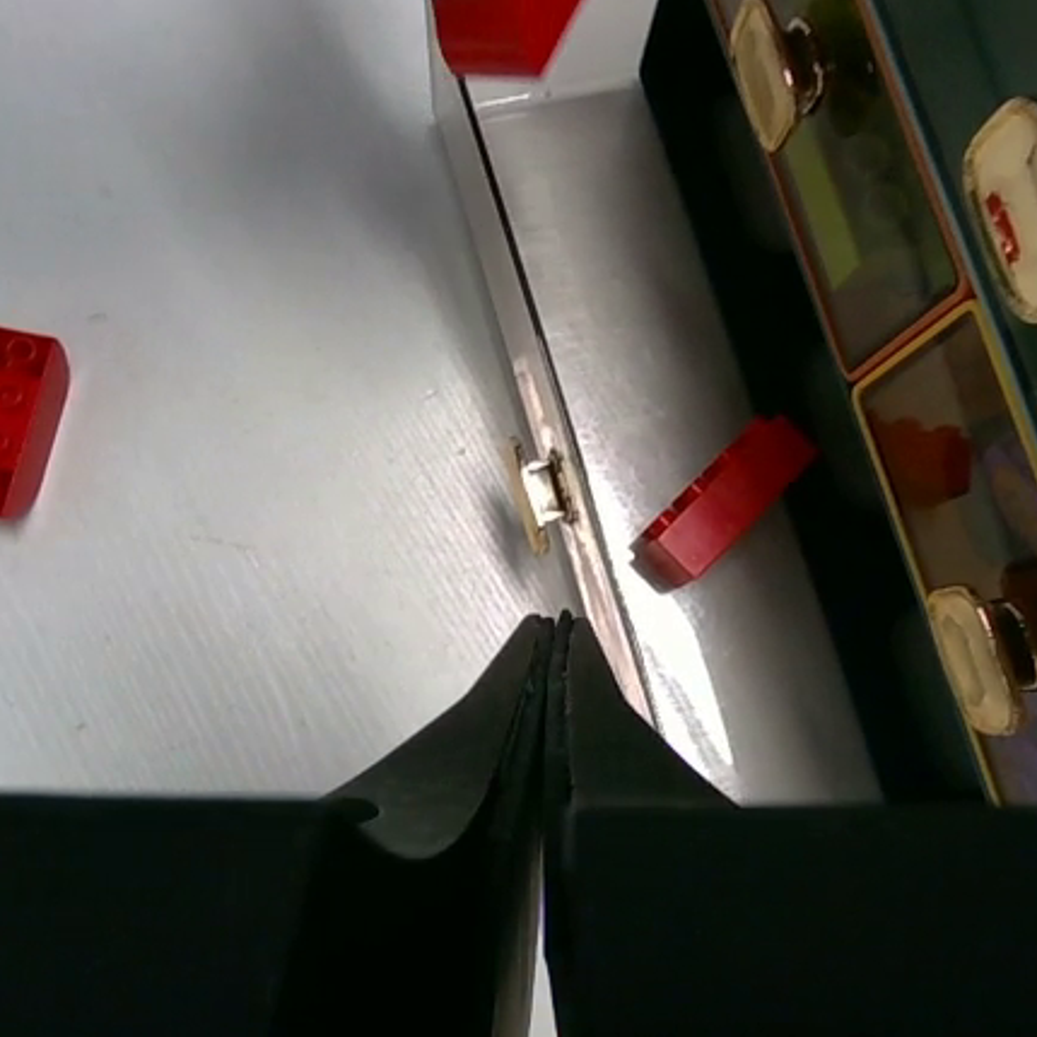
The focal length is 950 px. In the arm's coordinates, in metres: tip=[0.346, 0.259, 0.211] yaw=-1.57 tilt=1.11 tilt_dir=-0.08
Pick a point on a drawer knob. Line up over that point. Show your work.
Drawer knob: pixel (780, 61)
Where the gripper would land: (493, 698)
Offset right in the picture ~ 0.064 m
Offset up in the picture ~ 0.164 m
Picture right, in the arm's axes = (cos(yaw), sin(yaw)) = (cos(-1.57), sin(-1.57)) = (0.001, -1.000)
Picture up, in the arm's axes = (-sin(yaw), cos(yaw)) = (1.000, 0.001)
Move = offset right * picture right + offset up * picture up = 0.064 * (0.001, -1.000) + 0.164 * (1.000, 0.001) = (0.164, -0.064) m
Target = tip + move = (0.346, 0.259) + (0.164, -0.064) = (0.510, 0.195) m
Distance to move = sqrt(0.164**2 + (-0.064)**2) = 0.176 m
Lined up before moving (within 0.02 m)? 0.176 >= 0.02, so no
